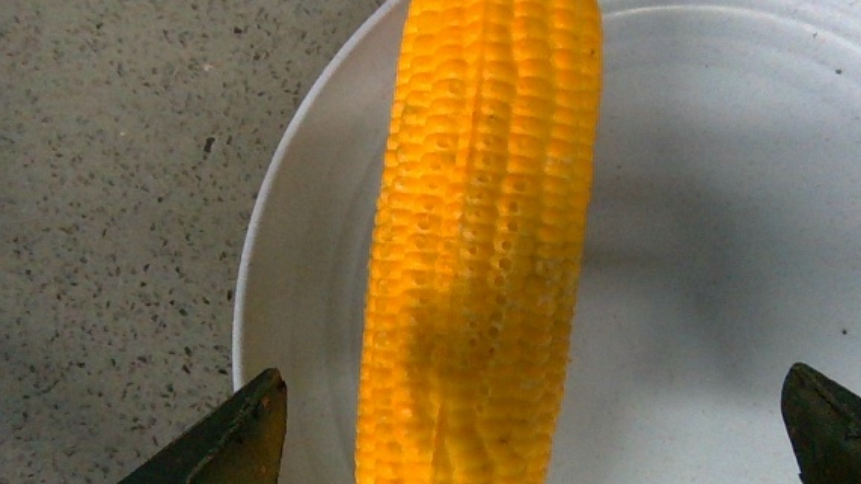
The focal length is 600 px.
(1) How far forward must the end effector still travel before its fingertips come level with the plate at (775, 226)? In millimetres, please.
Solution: around 62 mm
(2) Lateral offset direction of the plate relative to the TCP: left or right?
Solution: right
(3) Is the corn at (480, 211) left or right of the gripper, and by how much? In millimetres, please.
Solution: left 9 mm
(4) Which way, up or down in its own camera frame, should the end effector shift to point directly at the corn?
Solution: up
